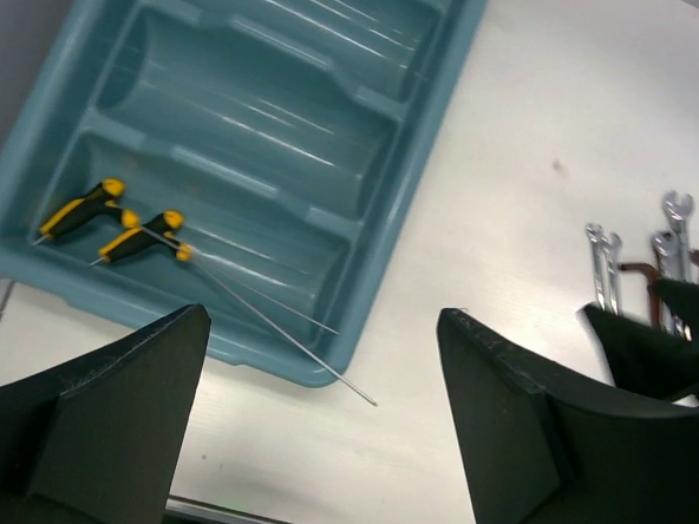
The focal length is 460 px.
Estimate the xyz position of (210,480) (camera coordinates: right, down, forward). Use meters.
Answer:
(-0.131, 0.206, 0.428)

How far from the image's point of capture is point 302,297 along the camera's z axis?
0.443 metres

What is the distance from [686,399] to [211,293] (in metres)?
0.365

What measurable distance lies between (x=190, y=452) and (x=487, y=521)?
388 millimetres

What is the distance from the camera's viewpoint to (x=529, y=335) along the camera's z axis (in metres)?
0.500

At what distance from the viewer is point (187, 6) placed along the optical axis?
393mm

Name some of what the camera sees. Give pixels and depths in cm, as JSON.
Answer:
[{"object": "wrenches", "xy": [605, 267], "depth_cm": 52.2}]

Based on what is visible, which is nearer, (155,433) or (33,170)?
(155,433)

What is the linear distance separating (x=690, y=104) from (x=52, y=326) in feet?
2.414

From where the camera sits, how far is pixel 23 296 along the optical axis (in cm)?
40.4

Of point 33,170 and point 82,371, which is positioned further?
point 33,170

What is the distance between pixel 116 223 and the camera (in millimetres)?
410

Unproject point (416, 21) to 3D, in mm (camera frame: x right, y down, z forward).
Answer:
(66, -236, 453)

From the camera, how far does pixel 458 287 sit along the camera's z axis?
0.487 m

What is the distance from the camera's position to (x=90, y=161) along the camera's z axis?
0.398 meters

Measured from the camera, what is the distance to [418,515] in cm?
46.6

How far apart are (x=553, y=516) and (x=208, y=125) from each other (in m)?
0.432

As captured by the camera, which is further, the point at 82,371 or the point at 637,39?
the point at 637,39
